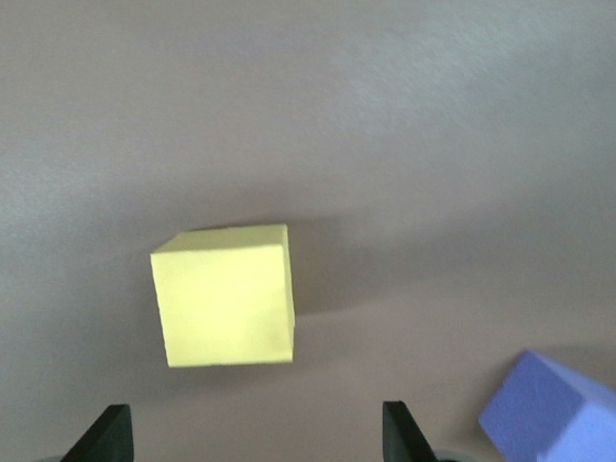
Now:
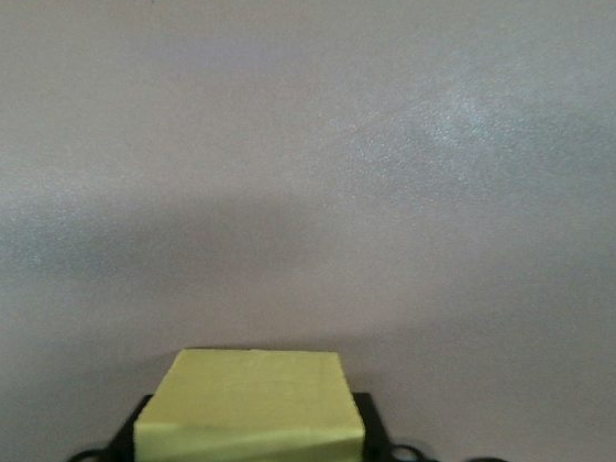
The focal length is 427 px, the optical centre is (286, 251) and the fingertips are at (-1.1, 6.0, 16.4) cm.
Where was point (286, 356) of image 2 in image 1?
[249, 228]
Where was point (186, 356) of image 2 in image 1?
[183, 234]
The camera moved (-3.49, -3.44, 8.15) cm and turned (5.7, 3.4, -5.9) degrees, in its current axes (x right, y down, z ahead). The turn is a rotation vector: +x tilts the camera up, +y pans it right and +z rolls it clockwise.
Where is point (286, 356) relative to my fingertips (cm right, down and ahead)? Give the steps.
Match in image 1: (249, 228)
Lens distortion: small
With the camera's turn undone = (249, 228) rotated by (-5.7, -3.4, 5.9) degrees = (224, 265)
Shift in y = 265 - 356 = -91 px
Pixels from centre = 265 - 251 = 14 px
Depth = (focal length * move down - pixels from centre * move ahead) / shift = (427 * (-3.44) - 14 * 8.15) / (-91) = (-1468.88 - 114.1) / (-91) = -1582.98 / (-91) = 17.4 cm
Right of the camera = (x - centre x) * depth / focal length = (286 - 286) * 17.4 / 427 = 0.0 cm
Down from the camera = (y - centre y) * depth / focal length = (356 - 251) * 17.4 / 427 = 4.3 cm
From the fingertips = (right, down, depth) - fingertips = (0.0, 4.3, 17.4) - (-1.1, 6.0, 16.4) = (1.1, -1.7, 1.0) cm
Between the fingers? maybe
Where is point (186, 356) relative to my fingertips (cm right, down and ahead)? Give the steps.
Match in image 1: (183, 234)
Lens distortion: small
With the camera's turn undone = (183, 234) rotated by (-5.7, -3.4, 5.9) degrees = (156, 265)
Shift in y = 265 - 356 = -91 px
Pixels from centre = 265 - 251 = 14 px
Depth = (focal length * move down - pixels from centre * move ahead) / shift = (427 * (-3.44) - 14 * 8.15) / (-91) = (-1468.88 - 114.1) / (-91) = -1582.98 / (-91) = 17.4 cm
Right of the camera = (x - centre x) * depth / focal length = (186 - 286) * 17.4 / 427 = -4.1 cm
Down from the camera = (y - centre y) * depth / focal length = (356 - 251) * 17.4 / 427 = 4.3 cm
From the fingertips = (right, down, depth) - fingertips = (-4.1, 4.3, 17.4) - (-1.1, 6.0, 16.4) = (-3.0, -1.7, 1.0) cm
Between the fingers? maybe
